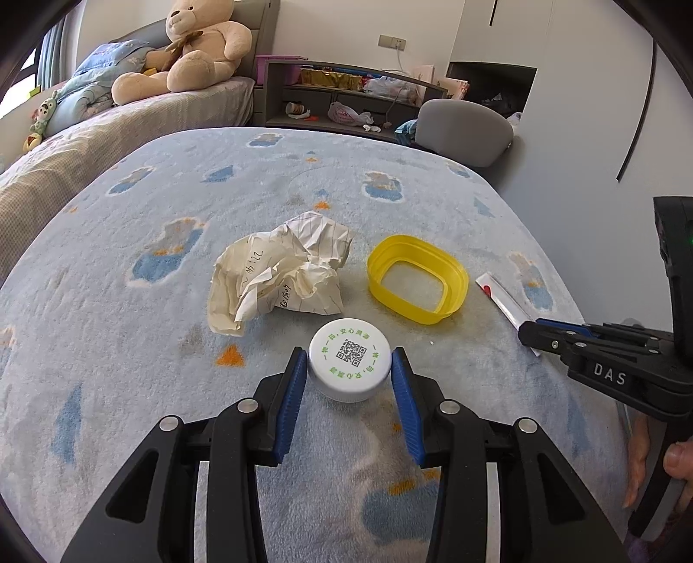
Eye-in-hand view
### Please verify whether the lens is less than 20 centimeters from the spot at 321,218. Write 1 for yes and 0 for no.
1

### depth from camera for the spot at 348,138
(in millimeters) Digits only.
432

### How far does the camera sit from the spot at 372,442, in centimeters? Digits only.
12

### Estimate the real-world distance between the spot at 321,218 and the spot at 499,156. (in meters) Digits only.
0.98

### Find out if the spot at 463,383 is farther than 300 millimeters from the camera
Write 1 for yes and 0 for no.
0

